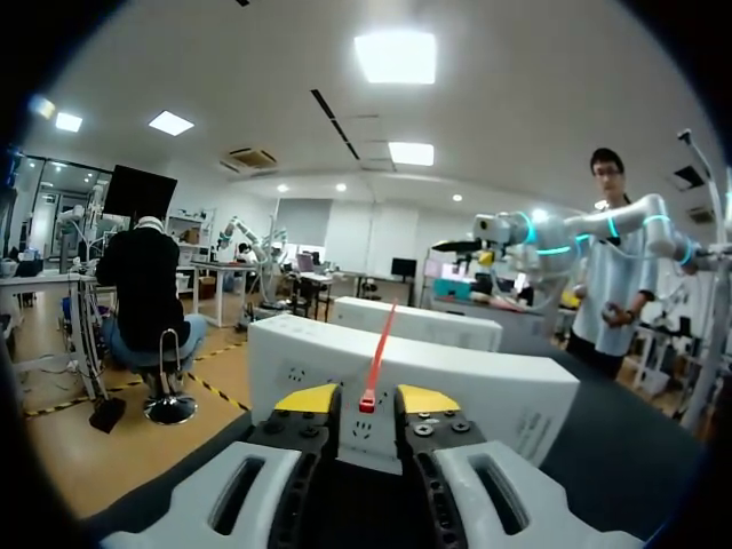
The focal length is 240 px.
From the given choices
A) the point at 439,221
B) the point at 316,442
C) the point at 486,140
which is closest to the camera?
the point at 316,442

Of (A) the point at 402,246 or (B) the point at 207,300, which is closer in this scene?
(B) the point at 207,300

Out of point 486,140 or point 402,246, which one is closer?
point 486,140

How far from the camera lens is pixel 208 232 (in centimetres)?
398.3

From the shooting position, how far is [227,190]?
4376 millimetres

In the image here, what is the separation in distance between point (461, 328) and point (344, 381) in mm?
244

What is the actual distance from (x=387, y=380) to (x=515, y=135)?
3.083m

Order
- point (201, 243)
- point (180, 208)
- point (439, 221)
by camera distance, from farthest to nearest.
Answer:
1. point (439, 221)
2. point (201, 243)
3. point (180, 208)

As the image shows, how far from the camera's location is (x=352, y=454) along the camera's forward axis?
0.167 m

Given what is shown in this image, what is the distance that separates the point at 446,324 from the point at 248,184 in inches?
217.94

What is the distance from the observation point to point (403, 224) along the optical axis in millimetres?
5391

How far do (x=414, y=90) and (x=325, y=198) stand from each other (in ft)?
13.717

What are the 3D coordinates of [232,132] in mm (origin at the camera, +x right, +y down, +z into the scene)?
(-1935, -2106, 2493)

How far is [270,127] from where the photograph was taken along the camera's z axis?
2.499 metres

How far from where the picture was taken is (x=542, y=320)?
1.643m

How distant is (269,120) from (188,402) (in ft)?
10.022

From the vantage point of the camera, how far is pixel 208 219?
3.952 metres

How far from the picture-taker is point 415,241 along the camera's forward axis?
538.9 cm

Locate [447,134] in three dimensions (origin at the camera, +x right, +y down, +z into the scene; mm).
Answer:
(926, -1793, 2430)

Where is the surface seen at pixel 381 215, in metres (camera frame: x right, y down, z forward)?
(0.237, -1.551, 5.468)

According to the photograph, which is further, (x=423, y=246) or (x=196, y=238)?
(x=423, y=246)

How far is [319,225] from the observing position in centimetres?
577.3

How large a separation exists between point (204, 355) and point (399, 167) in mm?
3767
